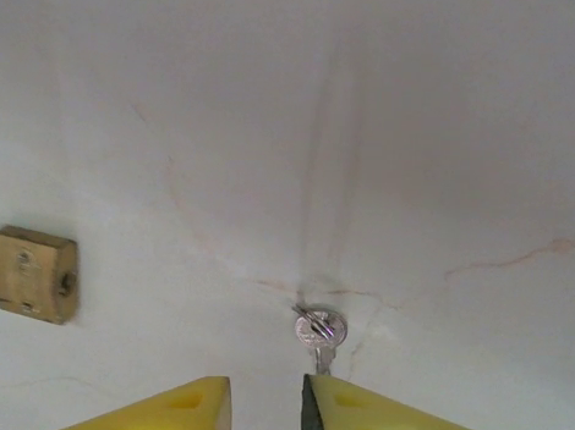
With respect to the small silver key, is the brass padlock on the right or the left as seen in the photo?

left

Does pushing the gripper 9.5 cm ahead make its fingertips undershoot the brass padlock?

no

